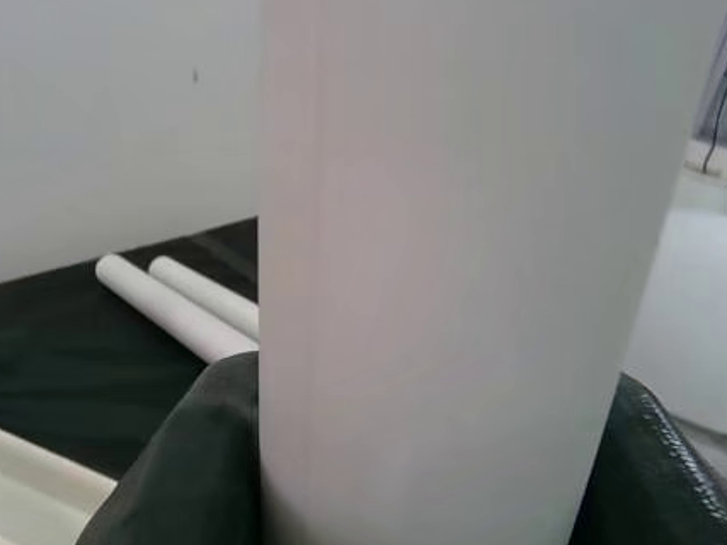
**Question:** Taking 110 millimetres as the threshold, is the surface at (504, 79) beyond it from the camera? True or false?
**Answer:** false

**Question:** What distance separates the surface at (365, 143) from the camera (mm)?
**Answer:** roughly 53 millimetres

**Question:** How far from the camera would you say the upright white leg @ (467, 258) is (mm)?
**Answer:** roughly 53 millimetres

**Question:** How far does the camera sit from the surface at (494, 413) (mm)?
**Answer:** roughly 56 millimetres

